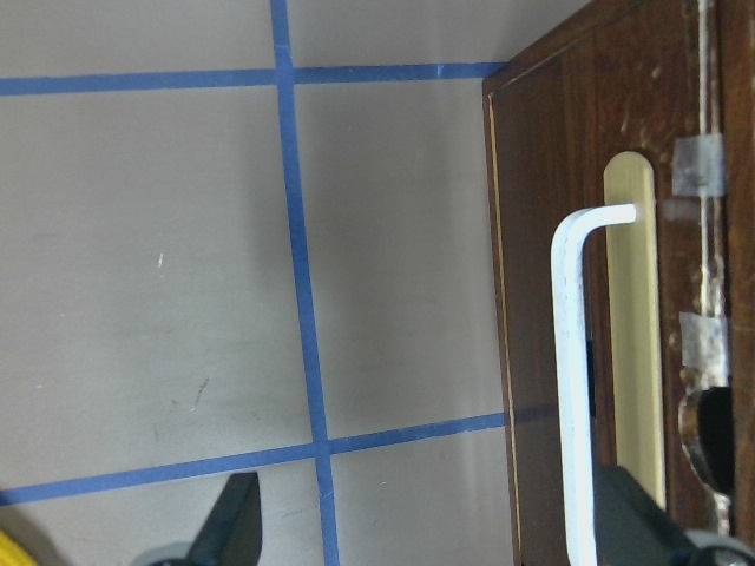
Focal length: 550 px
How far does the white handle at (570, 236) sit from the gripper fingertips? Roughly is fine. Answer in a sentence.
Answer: The Euclidean distance from the gripper fingertips to the white handle at (570, 236) is 11cm.
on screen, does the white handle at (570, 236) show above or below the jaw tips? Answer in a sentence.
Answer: In the frame, the white handle at (570, 236) is above the jaw tips.
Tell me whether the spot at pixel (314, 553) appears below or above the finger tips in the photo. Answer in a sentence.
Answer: The spot at pixel (314, 553) appears below the finger tips in the photo.
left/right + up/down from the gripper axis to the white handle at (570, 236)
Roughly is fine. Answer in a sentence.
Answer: The sideways and vertical offset from the gripper's axis to the white handle at (570, 236) is 6cm to the right and 7cm up.
